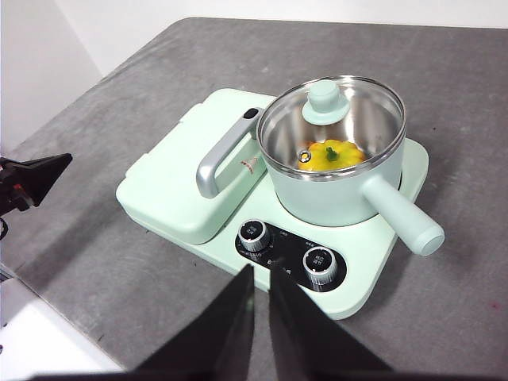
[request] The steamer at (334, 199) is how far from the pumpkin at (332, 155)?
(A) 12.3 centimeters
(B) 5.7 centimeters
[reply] (B) 5.7 centimeters
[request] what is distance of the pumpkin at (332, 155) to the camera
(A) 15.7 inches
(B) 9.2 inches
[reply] (A) 15.7 inches
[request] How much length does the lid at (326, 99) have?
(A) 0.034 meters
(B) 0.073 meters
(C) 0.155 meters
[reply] (C) 0.155 meters
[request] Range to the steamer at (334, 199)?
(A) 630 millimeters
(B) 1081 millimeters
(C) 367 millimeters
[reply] (C) 367 millimeters
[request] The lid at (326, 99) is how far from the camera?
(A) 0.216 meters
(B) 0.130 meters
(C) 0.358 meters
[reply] (C) 0.358 meters
